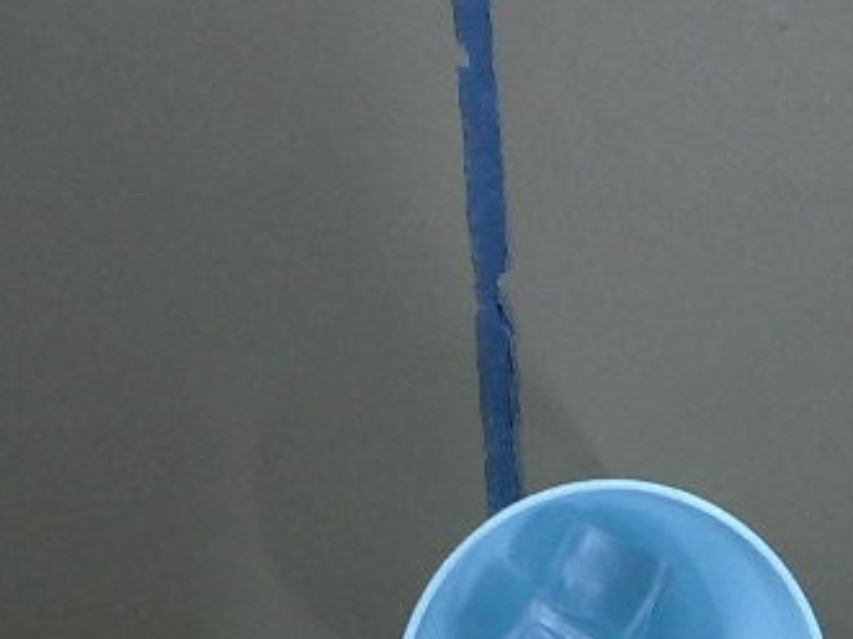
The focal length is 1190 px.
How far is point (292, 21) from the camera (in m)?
0.303
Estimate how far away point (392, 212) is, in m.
0.299
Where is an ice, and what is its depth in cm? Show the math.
Location: (604, 586)
Opposite edges: (558, 562), (651, 608)
Span in pixels = sqrt((651 - 558)**2 + (608 - 562)**2) = 104 px
Physical span ~ 2.4 cm
Depth = focal length * physical span / span in pixels = 1190 * 2.4 / 104 = 27.5 cm
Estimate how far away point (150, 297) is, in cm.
29.3
